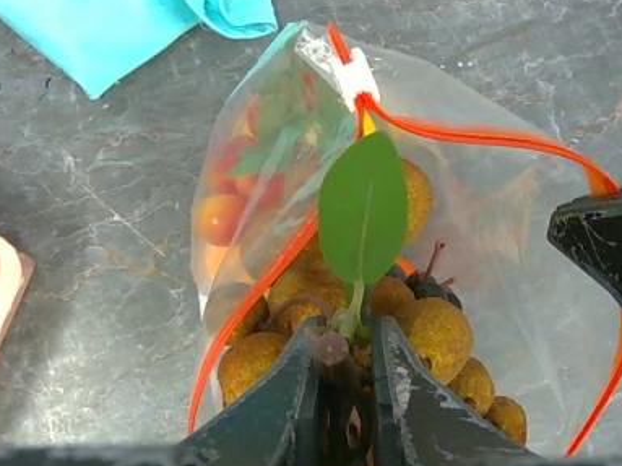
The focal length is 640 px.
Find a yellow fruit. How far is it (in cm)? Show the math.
Pixel: (473, 384)
Edge pixels: (460, 371), (493, 399)
Span in the image = √((493 − 460)² + (399 − 371)²) = 43 px
Physical span ≈ 1.3 cm
Depth = focal length × physical span ÷ span in the image = 640 × 1.3 ÷ 43 = 19.3 cm
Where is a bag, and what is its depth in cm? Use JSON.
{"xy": [556, 343], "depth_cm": 45.4}
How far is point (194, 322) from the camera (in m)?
0.392
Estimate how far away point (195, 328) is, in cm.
39.2
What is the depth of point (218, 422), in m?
0.088
